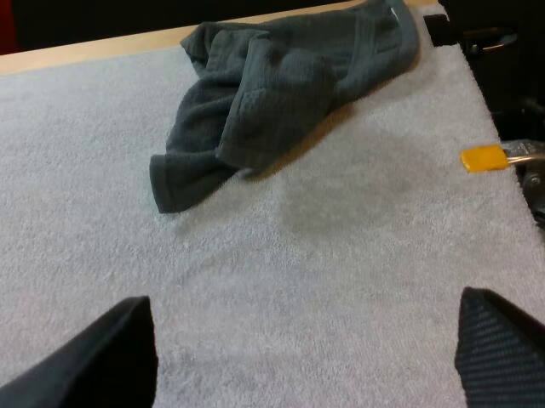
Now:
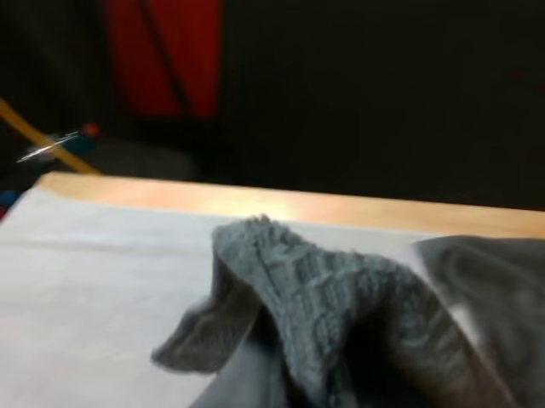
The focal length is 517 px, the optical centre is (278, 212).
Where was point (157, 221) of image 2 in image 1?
out of view
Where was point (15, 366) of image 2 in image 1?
out of view
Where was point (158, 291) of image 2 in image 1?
out of view
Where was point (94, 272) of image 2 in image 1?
out of view
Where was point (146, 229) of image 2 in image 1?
out of view
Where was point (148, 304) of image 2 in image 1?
out of view
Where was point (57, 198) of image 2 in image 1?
out of view
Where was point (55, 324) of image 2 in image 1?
out of view
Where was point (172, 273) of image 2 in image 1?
out of view
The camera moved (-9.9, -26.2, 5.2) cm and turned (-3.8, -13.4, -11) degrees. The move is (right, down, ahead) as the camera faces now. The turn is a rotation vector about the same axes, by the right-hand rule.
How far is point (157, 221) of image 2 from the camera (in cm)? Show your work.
In image 1: out of view, so can't triangulate
Depth ≈ 71.6 cm
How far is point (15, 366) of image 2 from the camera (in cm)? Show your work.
In image 1: out of view, so can't triangulate
Depth ≈ 56.8 cm
